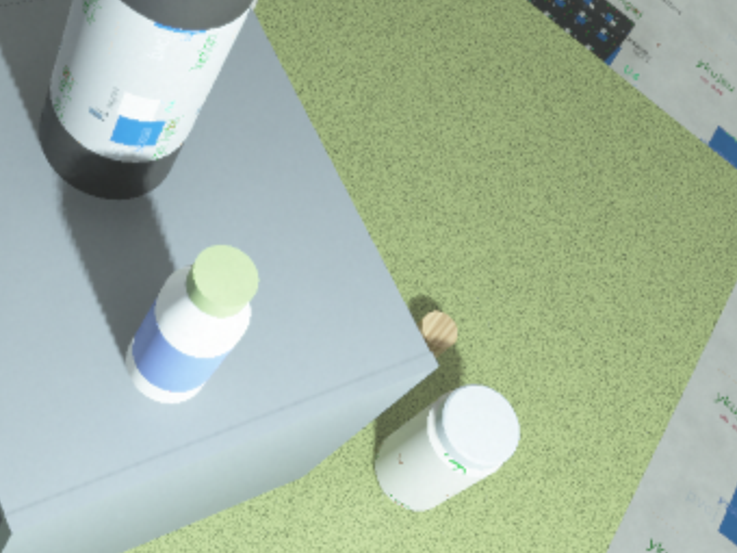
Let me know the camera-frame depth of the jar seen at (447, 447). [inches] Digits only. 30.8
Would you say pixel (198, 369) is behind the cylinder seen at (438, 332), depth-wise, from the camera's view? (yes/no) No.
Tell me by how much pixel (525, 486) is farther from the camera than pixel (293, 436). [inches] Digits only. 10.4
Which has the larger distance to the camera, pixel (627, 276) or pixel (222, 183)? pixel (627, 276)
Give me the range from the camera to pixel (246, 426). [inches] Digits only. 23.7
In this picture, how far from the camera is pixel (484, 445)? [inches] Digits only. 30.8
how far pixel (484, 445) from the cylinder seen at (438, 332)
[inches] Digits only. 5.8
